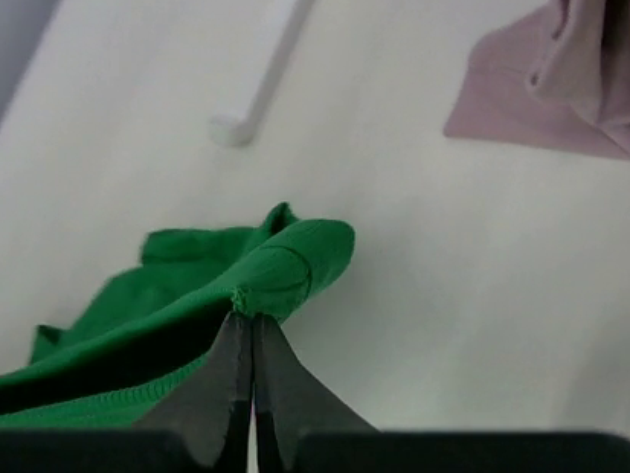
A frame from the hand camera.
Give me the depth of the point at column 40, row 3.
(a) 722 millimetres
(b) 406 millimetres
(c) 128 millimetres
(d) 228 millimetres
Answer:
a
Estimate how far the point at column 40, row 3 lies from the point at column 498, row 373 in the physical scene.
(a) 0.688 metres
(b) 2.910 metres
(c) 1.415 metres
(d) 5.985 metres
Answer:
a
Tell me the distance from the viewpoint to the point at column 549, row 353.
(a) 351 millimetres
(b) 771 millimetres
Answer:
a
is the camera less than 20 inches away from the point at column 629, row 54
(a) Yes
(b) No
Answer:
a
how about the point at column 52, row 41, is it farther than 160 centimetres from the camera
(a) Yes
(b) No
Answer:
b
